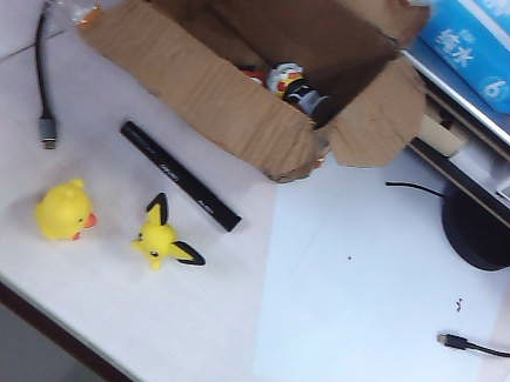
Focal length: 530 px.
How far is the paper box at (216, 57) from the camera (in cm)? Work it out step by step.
Actual size ≈ 23.7 cm
Endpoints: (106, 57), (402, 57)
Size in pixels = 402 − 106 = 296 px
Distance = focal length × actual size / size in pixels = 530 × 23.7 / 296 = 42.4 cm
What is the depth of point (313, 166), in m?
0.397
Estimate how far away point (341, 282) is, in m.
0.523
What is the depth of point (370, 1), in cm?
44.9
